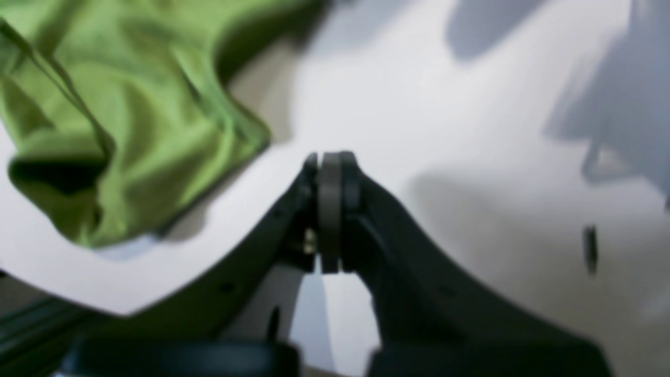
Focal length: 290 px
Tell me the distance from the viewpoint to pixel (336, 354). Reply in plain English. Around 180mm.
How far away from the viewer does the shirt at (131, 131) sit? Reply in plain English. Its depth is about 170mm.
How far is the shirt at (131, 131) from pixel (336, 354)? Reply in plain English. About 185mm apart.
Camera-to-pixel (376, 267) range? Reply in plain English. The depth is 80mm.
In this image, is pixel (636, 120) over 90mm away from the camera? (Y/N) Y
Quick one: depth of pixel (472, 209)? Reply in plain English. It's roughly 166mm from the lens.
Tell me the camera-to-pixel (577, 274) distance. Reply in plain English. I'd estimate 165mm.
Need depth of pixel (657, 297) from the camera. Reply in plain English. Depth: 163mm.
